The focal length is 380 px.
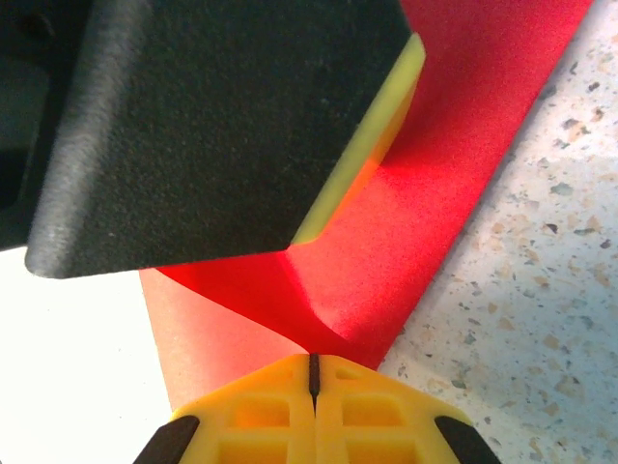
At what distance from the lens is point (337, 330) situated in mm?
105

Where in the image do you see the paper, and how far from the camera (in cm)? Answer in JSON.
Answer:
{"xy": [454, 163], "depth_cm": 8.7}

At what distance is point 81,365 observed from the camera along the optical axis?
0.591 ft

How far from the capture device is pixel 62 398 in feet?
0.628

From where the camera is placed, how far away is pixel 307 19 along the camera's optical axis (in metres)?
0.043

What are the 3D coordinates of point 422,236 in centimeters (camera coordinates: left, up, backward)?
(-2.7, 0.0, -9.2)

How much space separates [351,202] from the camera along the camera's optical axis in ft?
0.330

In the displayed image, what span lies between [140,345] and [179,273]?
4.2 centimetres

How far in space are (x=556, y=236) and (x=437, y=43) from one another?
50 mm

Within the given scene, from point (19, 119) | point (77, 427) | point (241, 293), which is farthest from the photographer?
point (77, 427)

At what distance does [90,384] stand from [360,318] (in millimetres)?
148

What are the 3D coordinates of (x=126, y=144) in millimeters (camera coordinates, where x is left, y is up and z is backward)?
(21, 10, -42)

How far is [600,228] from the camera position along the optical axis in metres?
0.076

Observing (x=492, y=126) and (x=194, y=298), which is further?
(x=194, y=298)

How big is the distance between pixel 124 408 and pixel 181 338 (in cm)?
5.4

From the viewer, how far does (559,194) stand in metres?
0.079

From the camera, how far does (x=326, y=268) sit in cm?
10.6

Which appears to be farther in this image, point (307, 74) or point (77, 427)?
point (77, 427)
